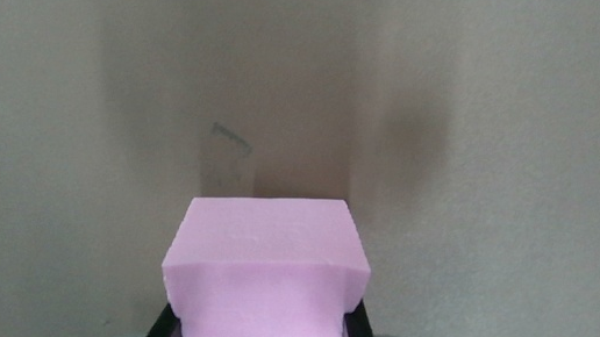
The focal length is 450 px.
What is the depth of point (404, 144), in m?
0.18
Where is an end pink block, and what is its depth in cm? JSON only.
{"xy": [264, 275], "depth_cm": 13.3}
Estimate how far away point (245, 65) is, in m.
0.19
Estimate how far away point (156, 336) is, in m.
0.13
